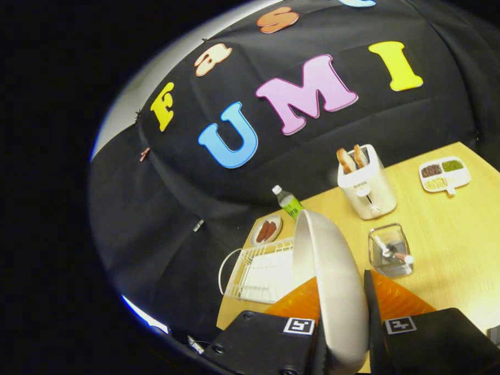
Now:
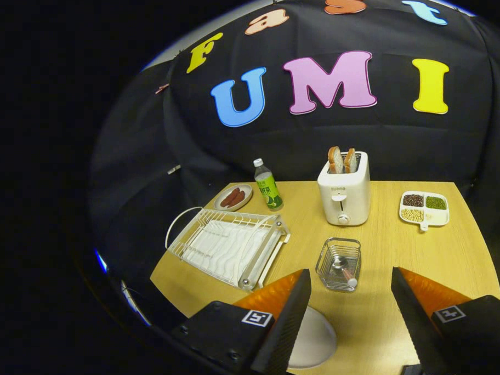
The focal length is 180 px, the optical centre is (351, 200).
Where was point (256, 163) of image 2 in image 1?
[275, 190]
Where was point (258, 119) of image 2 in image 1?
[257, 151]
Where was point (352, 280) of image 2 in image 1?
[408, 259]
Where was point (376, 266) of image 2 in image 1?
[422, 240]
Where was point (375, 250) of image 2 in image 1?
[415, 227]
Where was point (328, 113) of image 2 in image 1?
[319, 122]
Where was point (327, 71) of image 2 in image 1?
[299, 85]
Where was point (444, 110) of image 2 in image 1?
[420, 81]
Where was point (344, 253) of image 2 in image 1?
[389, 240]
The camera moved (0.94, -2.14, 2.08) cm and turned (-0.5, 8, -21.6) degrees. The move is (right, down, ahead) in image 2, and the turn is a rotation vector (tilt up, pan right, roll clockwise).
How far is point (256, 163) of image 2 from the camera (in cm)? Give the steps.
Same point in image 1: (275, 190)
Lens distortion: too large to triangulate
Estimated depth ≈ 49.4 cm
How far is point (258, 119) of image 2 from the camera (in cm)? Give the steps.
Same point in image 1: (257, 151)
Lens distortion: too large to triangulate
Estimated depth ≈ 63.2 cm
